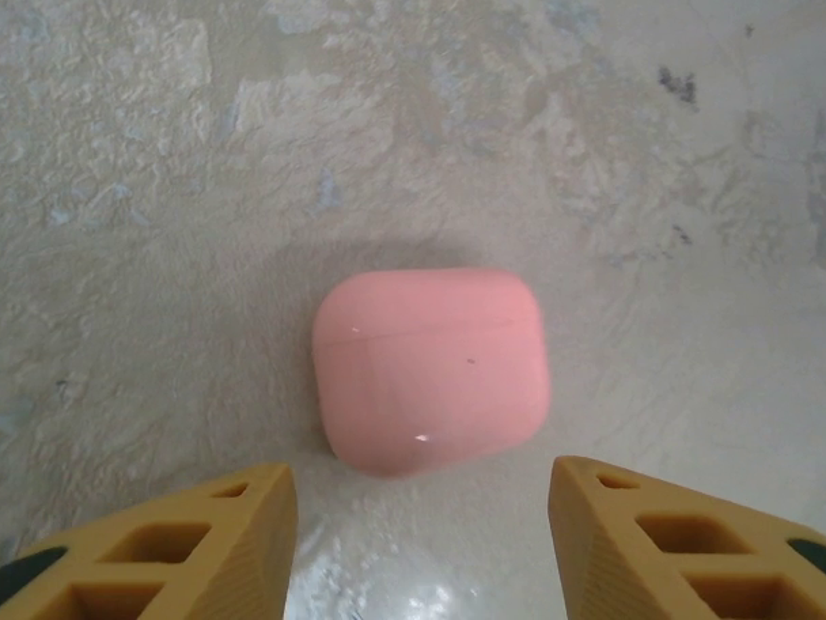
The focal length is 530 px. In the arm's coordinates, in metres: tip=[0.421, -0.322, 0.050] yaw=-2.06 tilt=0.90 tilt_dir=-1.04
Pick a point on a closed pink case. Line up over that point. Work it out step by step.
Closed pink case: at (431, 370)
Going straight down, the gripper lands at: (375, 478)
Gap right in the image ≈ 0.008 m
Gap up in the image ≈ 0.021 m
Image right, in the arm's axes = (cos(yaw), sin(yaw)) = (cos(-2.06), sin(-2.06)) = (-0.470, -0.883)
Image up, in the arm's axes = (-sin(yaw), cos(yaw)) = (0.883, -0.470)
Move = gap right × image right + gap up × image up = 0.008 × (-0.470, -0.883) + 0.021 × (0.883, -0.470) = (0.015, -0.017) m
Goal = tip + move = (0.421, -0.322) + (0.015, -0.017) = (0.436, -0.339) m
Length of the move = √(0.015² + (-0.017)²) = 0.023 m
Lined up to begin with (within 0.02 m)? 0.023 ≥ 0.02, so no
